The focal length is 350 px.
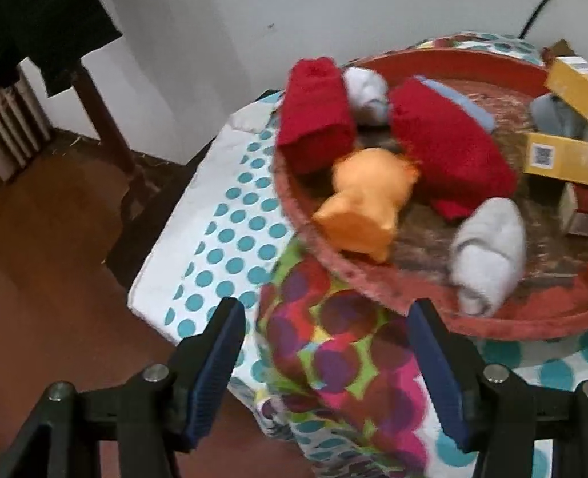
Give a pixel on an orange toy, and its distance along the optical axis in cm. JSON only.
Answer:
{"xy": [364, 198], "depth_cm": 19.6}

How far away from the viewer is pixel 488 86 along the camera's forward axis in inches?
12.69

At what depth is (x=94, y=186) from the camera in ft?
5.020

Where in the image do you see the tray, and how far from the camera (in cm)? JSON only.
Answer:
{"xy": [559, 323], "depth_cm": 13.0}

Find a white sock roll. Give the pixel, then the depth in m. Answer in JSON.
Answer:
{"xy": [485, 255], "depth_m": 0.171}

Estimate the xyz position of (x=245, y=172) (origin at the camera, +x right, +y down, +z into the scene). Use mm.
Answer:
(-77, -103, 541)

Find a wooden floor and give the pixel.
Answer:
[16, 272]

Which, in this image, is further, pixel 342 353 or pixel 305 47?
pixel 305 47

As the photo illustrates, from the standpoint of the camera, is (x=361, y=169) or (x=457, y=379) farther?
(x=361, y=169)

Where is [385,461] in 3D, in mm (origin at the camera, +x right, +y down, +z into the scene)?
(49, 130, 169)

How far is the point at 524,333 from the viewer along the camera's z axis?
0.134 m

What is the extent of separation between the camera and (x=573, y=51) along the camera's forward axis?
1.050ft

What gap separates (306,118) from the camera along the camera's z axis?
0.224 meters

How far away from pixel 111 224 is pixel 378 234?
1388 millimetres

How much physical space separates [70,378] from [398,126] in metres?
1.232

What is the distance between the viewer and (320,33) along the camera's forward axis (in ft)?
1.793

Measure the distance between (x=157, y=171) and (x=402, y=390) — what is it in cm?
131.5

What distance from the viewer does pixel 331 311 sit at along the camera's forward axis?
0.207 meters

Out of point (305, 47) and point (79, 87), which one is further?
point (79, 87)

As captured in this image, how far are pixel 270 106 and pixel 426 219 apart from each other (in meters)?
0.447

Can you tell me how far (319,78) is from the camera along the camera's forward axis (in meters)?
0.234
